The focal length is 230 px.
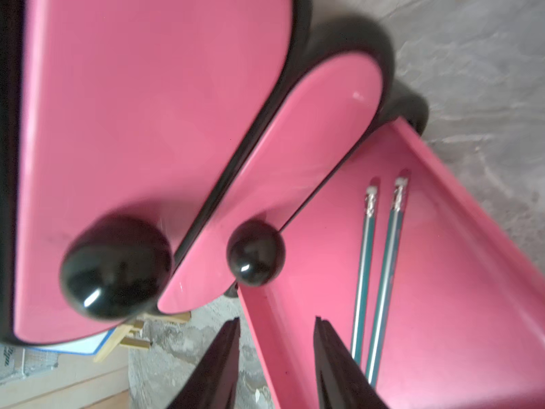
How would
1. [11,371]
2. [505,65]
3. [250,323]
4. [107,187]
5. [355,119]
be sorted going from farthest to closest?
[11,371]
[250,323]
[505,65]
[355,119]
[107,187]

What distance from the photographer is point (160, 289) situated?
8.0 centimetres

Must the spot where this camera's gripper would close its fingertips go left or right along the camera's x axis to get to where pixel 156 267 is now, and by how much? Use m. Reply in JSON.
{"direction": "left", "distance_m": 0.041}

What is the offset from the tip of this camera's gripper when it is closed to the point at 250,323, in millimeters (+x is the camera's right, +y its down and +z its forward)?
(-22, 45, 100)

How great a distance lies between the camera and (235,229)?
119mm

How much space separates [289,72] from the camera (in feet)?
0.225

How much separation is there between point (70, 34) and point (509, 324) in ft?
0.605

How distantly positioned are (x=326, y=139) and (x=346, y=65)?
0.029 m

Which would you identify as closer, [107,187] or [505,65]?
[107,187]

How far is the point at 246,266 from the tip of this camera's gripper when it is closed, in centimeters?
3.1

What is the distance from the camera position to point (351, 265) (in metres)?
0.168

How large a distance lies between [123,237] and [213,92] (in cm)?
4.9

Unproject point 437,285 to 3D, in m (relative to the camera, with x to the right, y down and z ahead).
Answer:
(0.094, 0.043, 0.129)

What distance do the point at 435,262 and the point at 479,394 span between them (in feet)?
0.206

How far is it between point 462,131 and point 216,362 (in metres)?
0.172

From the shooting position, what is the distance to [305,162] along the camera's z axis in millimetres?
104

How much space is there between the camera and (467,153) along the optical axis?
5.28 inches

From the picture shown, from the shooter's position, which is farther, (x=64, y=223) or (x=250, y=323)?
(x=250, y=323)

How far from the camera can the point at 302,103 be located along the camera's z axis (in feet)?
0.260

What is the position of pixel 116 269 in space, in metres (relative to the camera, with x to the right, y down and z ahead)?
(-0.046, 0.018, 0.069)

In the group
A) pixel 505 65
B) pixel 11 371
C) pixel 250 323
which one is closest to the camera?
pixel 505 65

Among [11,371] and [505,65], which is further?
[11,371]

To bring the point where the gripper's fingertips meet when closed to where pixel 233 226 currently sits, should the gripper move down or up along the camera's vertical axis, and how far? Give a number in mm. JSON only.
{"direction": "up", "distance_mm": 39}

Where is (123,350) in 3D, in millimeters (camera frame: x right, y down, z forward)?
(-390, 357, 617)

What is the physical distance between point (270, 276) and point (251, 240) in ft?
0.063

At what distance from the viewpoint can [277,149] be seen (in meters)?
0.089

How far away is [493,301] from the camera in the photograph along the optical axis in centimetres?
11.1
